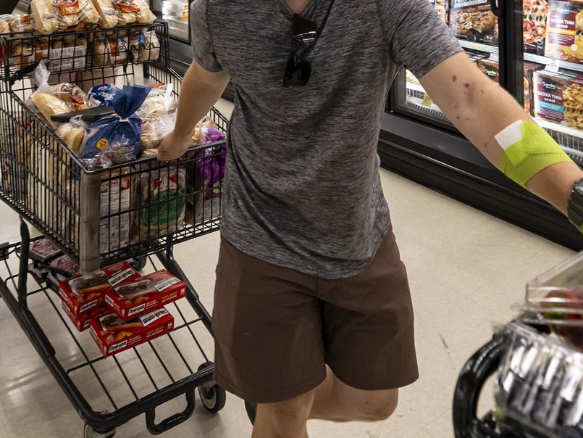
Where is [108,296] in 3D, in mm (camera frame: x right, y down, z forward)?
(-563, 233, 2333)

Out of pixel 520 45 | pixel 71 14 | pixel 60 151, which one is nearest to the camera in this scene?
pixel 60 151

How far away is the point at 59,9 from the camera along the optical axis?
239 centimetres

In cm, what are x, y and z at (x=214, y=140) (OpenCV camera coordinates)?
(-22, -22, 208)

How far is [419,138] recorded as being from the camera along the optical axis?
420cm

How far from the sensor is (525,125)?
109cm

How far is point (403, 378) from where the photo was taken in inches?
62.2

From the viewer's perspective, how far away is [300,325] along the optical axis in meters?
1.50

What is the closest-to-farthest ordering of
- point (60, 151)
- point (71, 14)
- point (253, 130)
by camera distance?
point (253, 130) < point (60, 151) < point (71, 14)

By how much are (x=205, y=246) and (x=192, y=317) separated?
0.73 meters

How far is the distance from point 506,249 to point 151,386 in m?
1.77

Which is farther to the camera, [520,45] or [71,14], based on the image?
[520,45]

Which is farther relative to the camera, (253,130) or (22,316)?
(22,316)

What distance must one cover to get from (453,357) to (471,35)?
2206 millimetres

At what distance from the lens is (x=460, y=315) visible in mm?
2855

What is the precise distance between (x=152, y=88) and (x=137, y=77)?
67cm

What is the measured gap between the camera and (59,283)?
253 cm

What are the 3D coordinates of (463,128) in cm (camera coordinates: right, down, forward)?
(28, -15, 123)

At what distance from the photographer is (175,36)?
706 cm

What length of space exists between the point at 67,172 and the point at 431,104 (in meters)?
2.90

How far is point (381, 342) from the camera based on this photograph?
154 centimetres

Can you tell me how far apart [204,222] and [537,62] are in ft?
7.68

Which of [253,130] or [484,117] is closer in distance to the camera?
[484,117]
